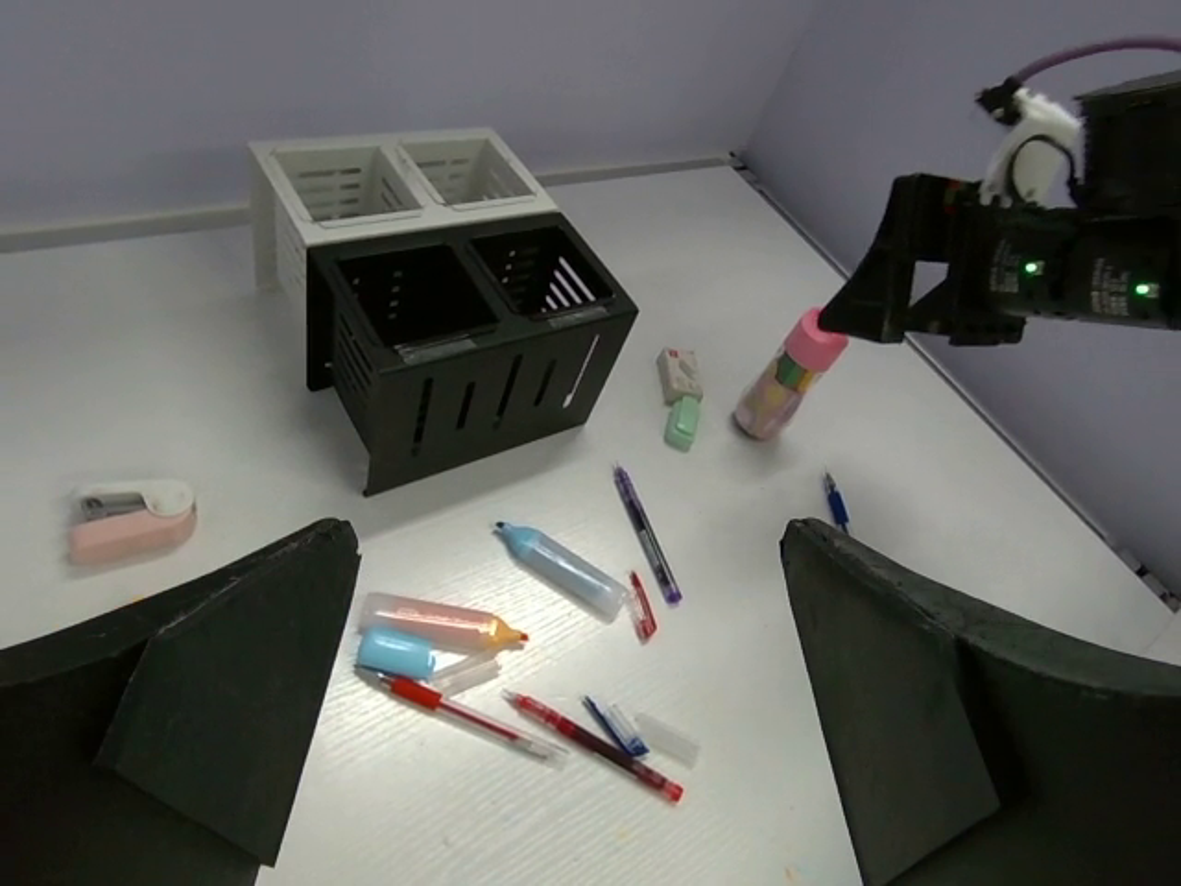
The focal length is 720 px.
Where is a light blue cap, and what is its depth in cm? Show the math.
Pixel: (395, 654)
Edges: (359, 644), (435, 663)
Size in pixels = sqrt((435 - 359)^2 + (663 - 644)^2) = 78 px
True size: about 4.5 cm
Depth = focal length * true size / size in pixels = 720 * 4.5 / 78 = 41.5 cm
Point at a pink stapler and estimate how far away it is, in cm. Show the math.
Pixel: (141, 515)
Edges: (128, 483), (134, 553)
Size in pixels = sqrt((134 - 128)^2 + (553 - 483)^2) = 70 px
True size: about 4.1 cm
Depth = focal length * true size / size in pixels = 720 * 4.1 / 70 = 42.2 cm
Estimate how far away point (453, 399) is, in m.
0.452
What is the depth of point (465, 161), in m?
0.569
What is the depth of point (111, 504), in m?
0.415
